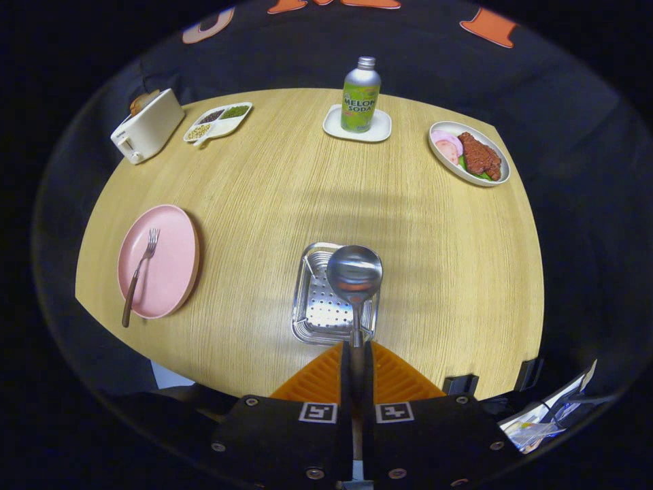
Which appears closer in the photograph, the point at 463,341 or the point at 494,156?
the point at 463,341

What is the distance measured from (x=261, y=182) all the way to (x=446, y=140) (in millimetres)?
360

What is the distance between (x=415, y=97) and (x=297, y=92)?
342 millimetres

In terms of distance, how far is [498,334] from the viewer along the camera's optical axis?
0.23m

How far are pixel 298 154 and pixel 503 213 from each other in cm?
39.2

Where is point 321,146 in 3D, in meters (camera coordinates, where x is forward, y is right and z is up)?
(0.371, -0.015, 0.205)

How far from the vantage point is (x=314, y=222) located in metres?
0.31

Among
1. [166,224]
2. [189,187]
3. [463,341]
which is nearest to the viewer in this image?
[463,341]

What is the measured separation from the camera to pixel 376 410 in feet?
0.19

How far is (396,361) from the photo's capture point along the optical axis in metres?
0.10

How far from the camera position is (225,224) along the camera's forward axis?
321mm

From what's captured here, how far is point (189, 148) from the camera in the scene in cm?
39.7

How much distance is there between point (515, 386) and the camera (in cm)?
19.1

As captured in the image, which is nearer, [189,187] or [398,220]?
[398,220]

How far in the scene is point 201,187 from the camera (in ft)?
1.15

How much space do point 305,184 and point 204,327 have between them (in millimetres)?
289

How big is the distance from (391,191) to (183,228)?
1.111 feet

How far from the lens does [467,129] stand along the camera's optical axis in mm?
364

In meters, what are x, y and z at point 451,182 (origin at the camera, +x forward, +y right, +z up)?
(0.335, 0.217, 0.132)

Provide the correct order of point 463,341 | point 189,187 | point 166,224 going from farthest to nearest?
point 189,187
point 166,224
point 463,341

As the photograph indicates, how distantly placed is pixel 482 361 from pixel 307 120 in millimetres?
594

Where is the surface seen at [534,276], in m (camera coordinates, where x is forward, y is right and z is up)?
(0.263, 0.364, -0.061)

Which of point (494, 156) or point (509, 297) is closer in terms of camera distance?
point (509, 297)
